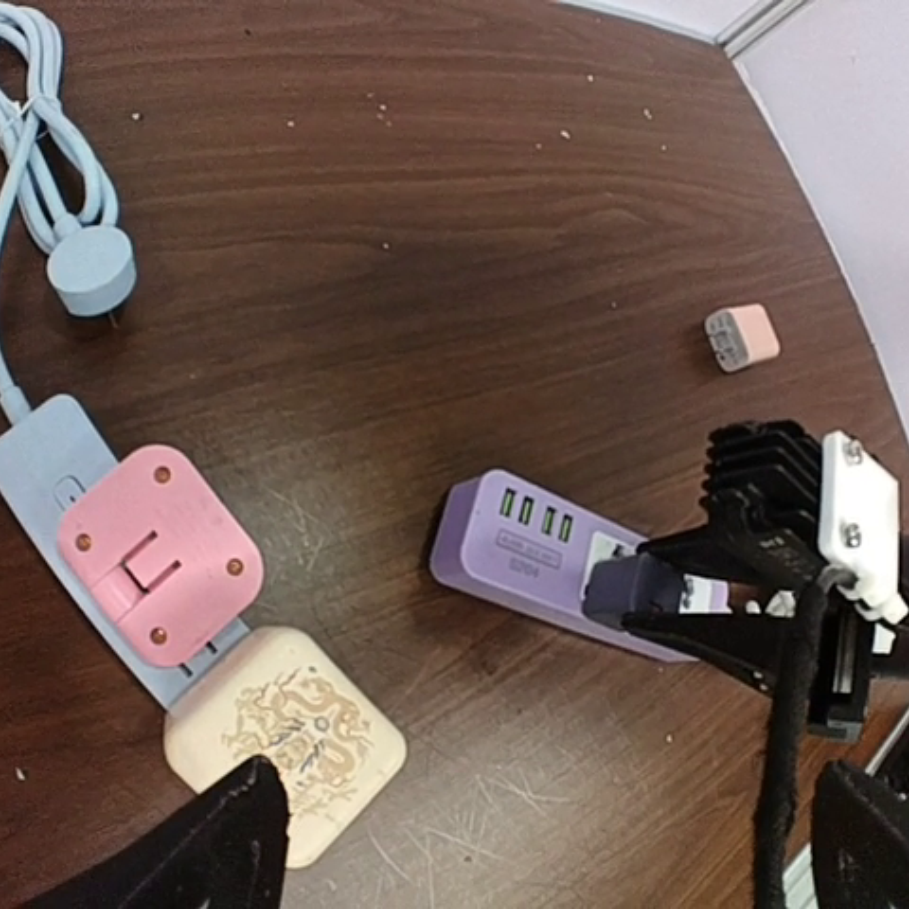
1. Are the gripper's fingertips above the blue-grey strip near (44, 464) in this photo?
no
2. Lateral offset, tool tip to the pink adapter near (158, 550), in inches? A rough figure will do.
left by 5 in
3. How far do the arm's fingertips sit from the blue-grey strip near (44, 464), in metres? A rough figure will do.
~0.21 m
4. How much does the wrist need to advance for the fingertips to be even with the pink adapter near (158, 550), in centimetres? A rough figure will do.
~9 cm
